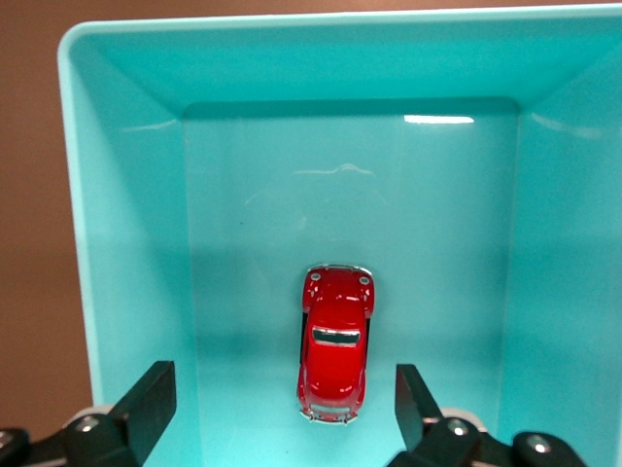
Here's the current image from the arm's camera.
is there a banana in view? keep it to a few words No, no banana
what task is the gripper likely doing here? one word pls Picking
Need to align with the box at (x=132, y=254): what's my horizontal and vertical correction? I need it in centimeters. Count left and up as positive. (9.0, 4.3)
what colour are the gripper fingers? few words Mostly black
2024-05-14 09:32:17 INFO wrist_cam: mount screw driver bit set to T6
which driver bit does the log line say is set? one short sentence The driver bit is set to T6.
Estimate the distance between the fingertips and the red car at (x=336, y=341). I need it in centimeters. 6.6
